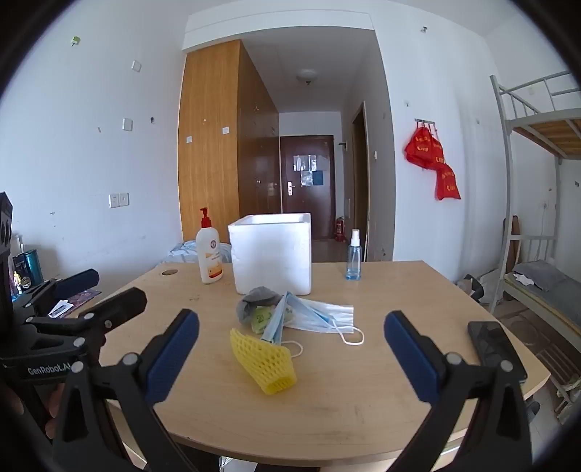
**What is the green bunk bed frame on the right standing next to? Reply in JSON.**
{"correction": "The bunk bed frame is white or light grey, not green.", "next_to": "a white wall"}

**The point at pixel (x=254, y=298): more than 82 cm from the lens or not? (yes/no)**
No

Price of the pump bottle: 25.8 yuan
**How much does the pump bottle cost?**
The pump bottle costs 25.8 yuan.

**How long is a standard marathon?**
About 42.2 kilometres.

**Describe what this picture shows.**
A robot gripper faces a wooden table holding a white box, bottles, a face mask and a yellow mesh item, in a room with a bunk bed and a door at the back.

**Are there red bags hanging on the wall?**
Yes, red bags are hanging from hooks on the wall.

